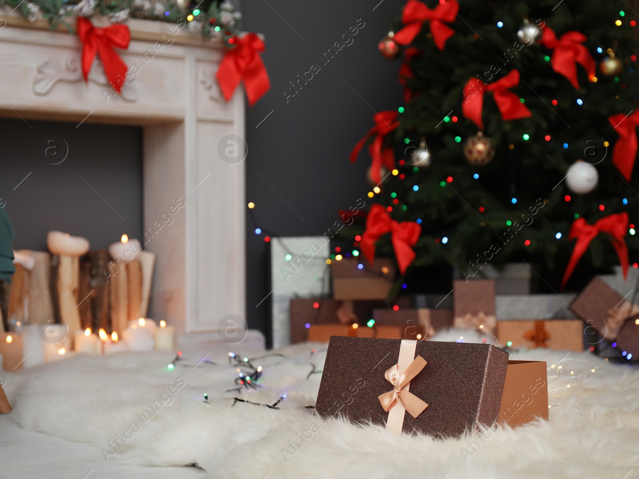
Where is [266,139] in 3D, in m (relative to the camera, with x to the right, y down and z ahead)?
(-0.26, -0.48, 3.30)

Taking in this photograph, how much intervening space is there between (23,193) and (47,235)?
0.20 m

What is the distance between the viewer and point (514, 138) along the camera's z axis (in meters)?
2.55

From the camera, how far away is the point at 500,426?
1.22m

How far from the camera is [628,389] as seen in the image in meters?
1.70

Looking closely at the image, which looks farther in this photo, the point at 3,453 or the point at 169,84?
the point at 169,84

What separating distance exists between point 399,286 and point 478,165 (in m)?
0.57

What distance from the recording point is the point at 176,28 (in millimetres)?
2795

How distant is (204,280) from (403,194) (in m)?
0.92

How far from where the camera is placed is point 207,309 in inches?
113

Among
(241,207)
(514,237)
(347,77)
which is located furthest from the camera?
(347,77)

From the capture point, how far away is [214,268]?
290cm

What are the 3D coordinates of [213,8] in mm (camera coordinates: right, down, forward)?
(-436, -951, 2832)

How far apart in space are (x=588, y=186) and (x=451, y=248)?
548 mm

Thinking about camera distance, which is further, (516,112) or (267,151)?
(267,151)

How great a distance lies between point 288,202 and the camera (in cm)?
336

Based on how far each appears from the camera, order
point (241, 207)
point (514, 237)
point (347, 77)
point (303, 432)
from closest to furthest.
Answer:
point (303, 432) < point (514, 237) < point (241, 207) < point (347, 77)

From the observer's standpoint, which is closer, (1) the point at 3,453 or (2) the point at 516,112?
(1) the point at 3,453

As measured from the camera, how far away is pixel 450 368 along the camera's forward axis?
1257 mm

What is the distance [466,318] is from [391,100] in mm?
1493

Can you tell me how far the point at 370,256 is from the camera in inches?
107

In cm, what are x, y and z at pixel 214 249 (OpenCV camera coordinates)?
(-44, 4, 291)

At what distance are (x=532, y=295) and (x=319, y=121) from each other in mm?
1425
